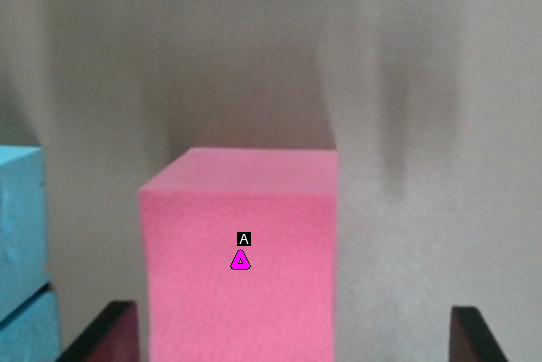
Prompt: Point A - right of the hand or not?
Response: no

